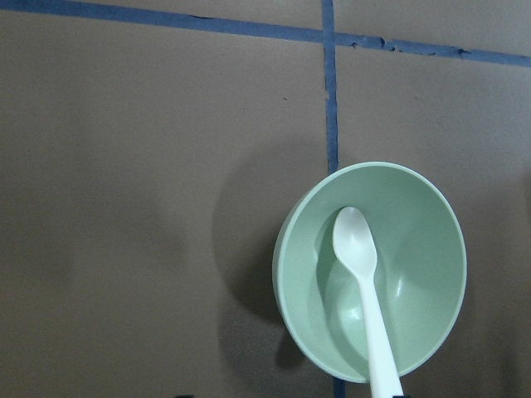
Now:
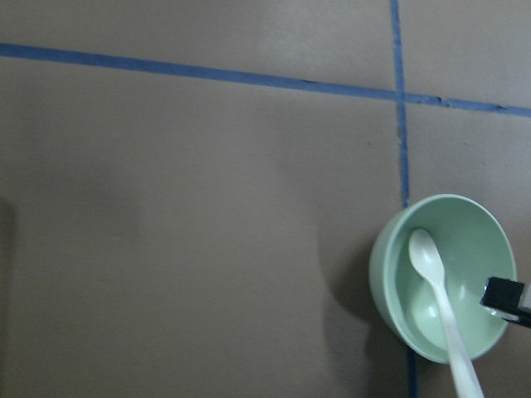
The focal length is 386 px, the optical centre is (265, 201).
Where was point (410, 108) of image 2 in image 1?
[342, 52]
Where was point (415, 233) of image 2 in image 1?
[341, 212]
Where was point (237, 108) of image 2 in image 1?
[96, 52]
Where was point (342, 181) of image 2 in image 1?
[247, 147]
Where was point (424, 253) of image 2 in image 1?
[352, 238]
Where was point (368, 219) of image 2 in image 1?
[283, 195]
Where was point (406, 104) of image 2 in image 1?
[337, 47]
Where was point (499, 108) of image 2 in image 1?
[461, 52]
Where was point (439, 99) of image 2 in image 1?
[381, 40]
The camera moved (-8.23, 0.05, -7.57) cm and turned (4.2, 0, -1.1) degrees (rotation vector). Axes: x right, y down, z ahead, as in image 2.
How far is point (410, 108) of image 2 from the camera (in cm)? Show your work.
Same point in image 1: (342, 52)
Lens distortion: small
With the camera's turn undone = (342, 52) rotated by (-4.2, 0, 1.1) degrees = (343, 85)
Disparity in x = 343 - 410 = -67 px
Pixels from centre = 343 - 265 = 78 px
Depth = (focal length × move right - pixels from centre × move ahead) / disparity = (386 × (-8.23) - 78 × (-7.57)) / (-67) = (-3176.78 - (-590.46)) / (-67) = -2586.32 / (-67) = 38.6 cm
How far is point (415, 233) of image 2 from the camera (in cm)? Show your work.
Same point in image 1: (341, 212)
Lens distortion: small
With the camera's turn undone = (341, 212) rotated by (-4.2, 0, 1.1) degrees = (341, 242)
Disparity in x = 341 - 415 = -74 px
Pixels from centre = 341 - 265 = 76 px
Depth = (focal length × move right - pixels from centre × move ahead) / disparity = (386 × (-8.23) - 76 × (-7.57)) / (-74) = (-3176.78 - (-575.32)) / (-74) = -2601.46 / (-74) = 35.2 cm
